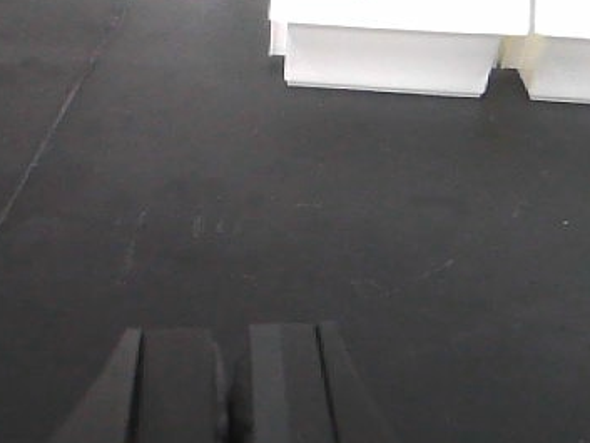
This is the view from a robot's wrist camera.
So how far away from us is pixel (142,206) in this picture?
Approximately 416 millimeters.
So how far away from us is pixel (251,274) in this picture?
Approximately 378 millimeters.
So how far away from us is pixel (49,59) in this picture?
Approximately 554 millimeters.
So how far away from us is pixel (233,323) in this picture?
Approximately 350 millimeters.
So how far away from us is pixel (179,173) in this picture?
Approximately 444 millimeters.
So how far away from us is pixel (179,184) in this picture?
Approximately 434 millimeters.
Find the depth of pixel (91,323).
Approximately 343 millimeters.
